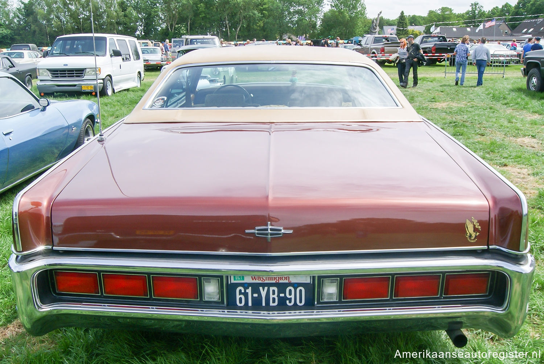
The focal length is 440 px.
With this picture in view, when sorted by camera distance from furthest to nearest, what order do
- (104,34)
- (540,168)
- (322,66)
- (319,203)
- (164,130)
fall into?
(104,34), (540,168), (322,66), (164,130), (319,203)

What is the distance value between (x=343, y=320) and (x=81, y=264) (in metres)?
0.98

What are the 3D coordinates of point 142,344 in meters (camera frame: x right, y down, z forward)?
(-0.63, 0.79, 2.11)

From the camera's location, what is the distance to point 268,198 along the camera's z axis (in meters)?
1.56

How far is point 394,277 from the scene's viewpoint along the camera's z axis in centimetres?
160

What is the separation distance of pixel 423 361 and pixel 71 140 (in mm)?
4519

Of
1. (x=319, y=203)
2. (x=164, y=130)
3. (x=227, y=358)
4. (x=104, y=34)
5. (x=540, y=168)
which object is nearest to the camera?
(x=319, y=203)

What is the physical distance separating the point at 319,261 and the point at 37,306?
1.07m

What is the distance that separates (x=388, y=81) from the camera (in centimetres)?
291

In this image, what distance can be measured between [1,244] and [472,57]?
14461 mm

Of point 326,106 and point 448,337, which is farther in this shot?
point 326,106

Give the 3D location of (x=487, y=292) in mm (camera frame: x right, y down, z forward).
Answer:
(810, 414, 1642)

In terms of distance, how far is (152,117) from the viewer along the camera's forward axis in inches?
104

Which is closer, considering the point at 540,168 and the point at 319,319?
the point at 319,319

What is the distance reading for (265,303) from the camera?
162 cm

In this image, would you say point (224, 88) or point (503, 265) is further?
point (224, 88)

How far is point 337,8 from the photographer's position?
76062 millimetres

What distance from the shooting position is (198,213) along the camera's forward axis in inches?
61.4

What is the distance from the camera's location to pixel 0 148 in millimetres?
3832

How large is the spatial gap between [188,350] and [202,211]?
88 cm

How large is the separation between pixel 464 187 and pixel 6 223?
358 centimetres

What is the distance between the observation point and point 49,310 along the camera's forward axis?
1.65m

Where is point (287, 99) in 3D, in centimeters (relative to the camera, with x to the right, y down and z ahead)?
(10, -52, 279)
